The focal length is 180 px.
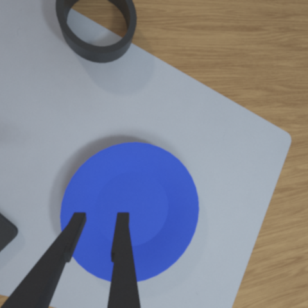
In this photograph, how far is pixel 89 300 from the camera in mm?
225

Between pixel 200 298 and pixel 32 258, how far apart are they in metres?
0.242

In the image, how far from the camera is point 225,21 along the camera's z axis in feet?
0.928

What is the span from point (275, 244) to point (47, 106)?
1.322ft

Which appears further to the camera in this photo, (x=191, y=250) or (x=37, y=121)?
(x=191, y=250)

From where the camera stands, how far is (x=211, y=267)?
0.915 ft

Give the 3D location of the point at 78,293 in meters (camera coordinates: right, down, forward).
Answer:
(-0.098, 0.179, 0.221)

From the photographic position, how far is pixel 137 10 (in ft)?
0.792

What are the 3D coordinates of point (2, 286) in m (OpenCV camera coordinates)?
(-0.179, 0.157, 0.195)

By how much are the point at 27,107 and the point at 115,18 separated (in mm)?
163

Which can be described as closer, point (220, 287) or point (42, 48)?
point (42, 48)

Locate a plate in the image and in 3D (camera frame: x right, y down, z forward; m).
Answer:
(140, 193), at (-0.020, 0.054, 0.240)

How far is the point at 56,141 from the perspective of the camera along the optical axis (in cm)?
21.1

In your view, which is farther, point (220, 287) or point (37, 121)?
point (220, 287)

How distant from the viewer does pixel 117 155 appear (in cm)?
22.0

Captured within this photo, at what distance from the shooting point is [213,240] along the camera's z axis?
0.918 feet

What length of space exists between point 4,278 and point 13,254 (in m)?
0.029

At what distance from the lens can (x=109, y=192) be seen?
228 mm
